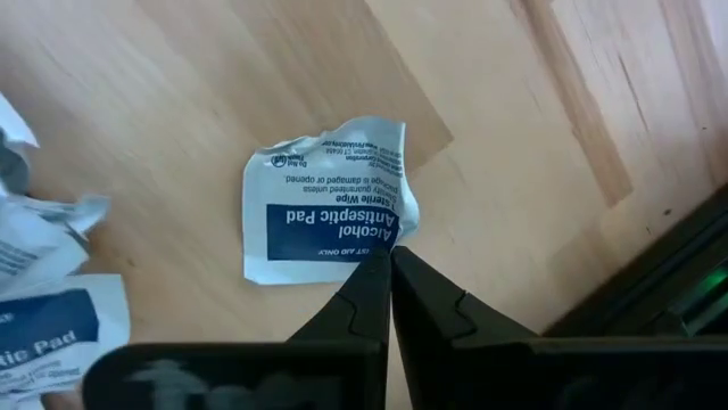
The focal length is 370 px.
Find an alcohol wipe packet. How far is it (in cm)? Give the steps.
Position in the image: (330, 204)
Edge pixels: (242, 217), (410, 189)
Span in pixels = √((410 - 242)² + (217 - 189)²) = 170 px
Physical span ≈ 4.7 cm
Depth = focal length × physical span / span in pixels = 370 × 4.7 / 170 = 10.2 cm
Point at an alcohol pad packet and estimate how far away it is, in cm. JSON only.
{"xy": [64, 318], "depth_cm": 8.9}
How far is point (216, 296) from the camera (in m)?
0.106
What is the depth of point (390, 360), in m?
0.126
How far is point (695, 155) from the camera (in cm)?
12.9
